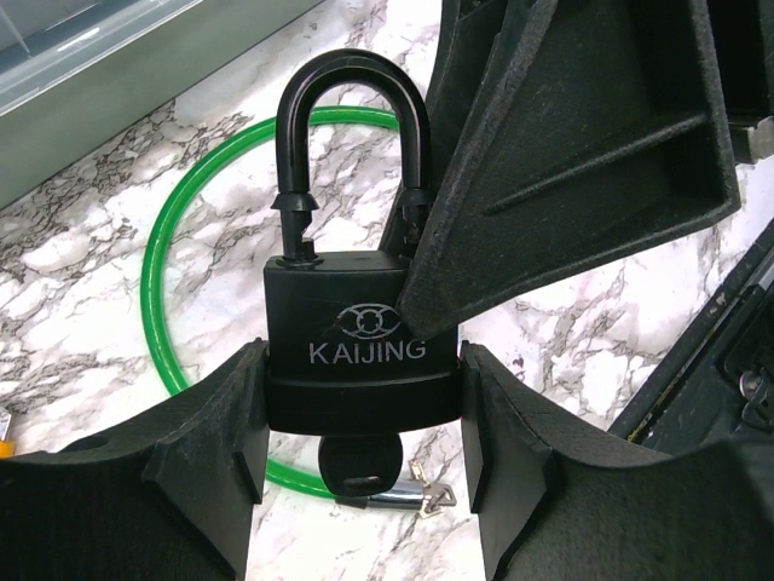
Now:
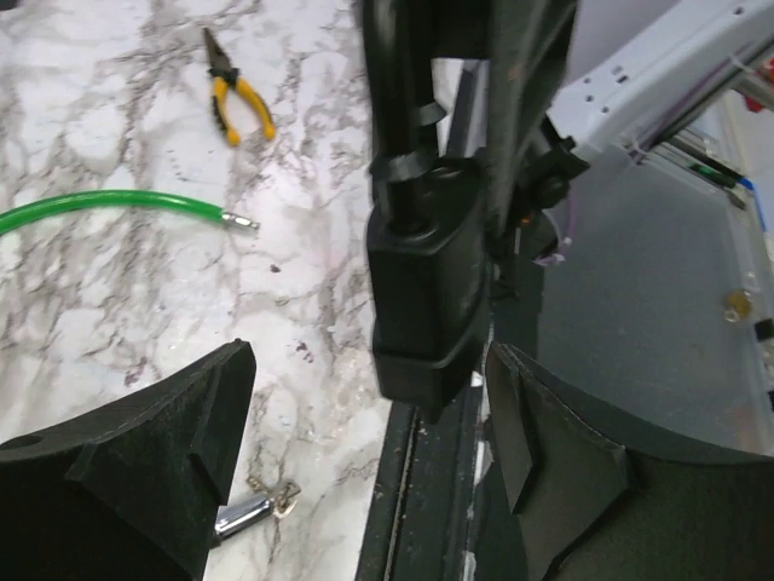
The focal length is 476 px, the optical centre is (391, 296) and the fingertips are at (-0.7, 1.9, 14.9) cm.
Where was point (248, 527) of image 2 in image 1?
[393, 505]
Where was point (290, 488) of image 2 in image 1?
[446, 496]
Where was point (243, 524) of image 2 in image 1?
[392, 500]
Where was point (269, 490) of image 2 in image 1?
[426, 485]
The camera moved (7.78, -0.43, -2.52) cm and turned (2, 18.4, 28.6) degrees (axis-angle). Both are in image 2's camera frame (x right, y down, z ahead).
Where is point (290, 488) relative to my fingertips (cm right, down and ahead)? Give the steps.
Same point in image 1: (446, 496)
Lens distortion: small
Corrected for the turn = (446, 496) rotated by (-2, -18.4, -28.6) degrees = (392, 498)
Parallax in x = 392 - 290 = 102 px
Pixels from centre = 392 - 391 = 1 px
Depth = (focal length × move right - pixels from centre × move ahead) / parallax = (476 × 7.78 - 1 × (-2.52)) / 102 = (3703.28 - (-2.52)) / 102 = 3705.8 / 102 = 36.3 cm
Right of the camera = (x - centre x) × depth / focal length = (290 - 391) × 36.3 / 476 = -7.7 cm
Down from the camera = (y - centre y) × depth / focal length = (488 - 296) × 36.3 / 476 = 14.6 cm
From the fingertips = (right, down, depth) - fingertips = (-7.7, 14.6, 36.3) - (-0.7, 1.9, 14.9) = (-7.0, 12.7, 21.4) cm
Between the fingers? no
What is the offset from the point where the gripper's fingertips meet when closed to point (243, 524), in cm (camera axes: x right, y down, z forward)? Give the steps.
Same point in image 1: (392, 500)
Lens distortion: small
Corrected for the turn = (392, 500) rotated by (-2, -18.4, -28.6) degrees = (348, 535)
Parallax in x = 348 - 243 = 105 px
Pixels from centre = 348 - 391 = -43 px
Depth = (focal length × move right - pixels from centre × move ahead) / parallax = (476 × 7.78 - (-43) × (-2.52)) / 105 = (3703.28 - 108.36) / 105 = 3594.92 / 105 = 34.2 cm
Right of the camera ≈ -10.7 cm
Down from the camera ≈ 16.6 cm
From the fingertips = (right, down, depth) - fingertips = (-10.7, 16.6, 34.2) - (-0.7, 1.9, 14.9) = (-10.0, 14.7, 19.3) cm
Between the fingers? no
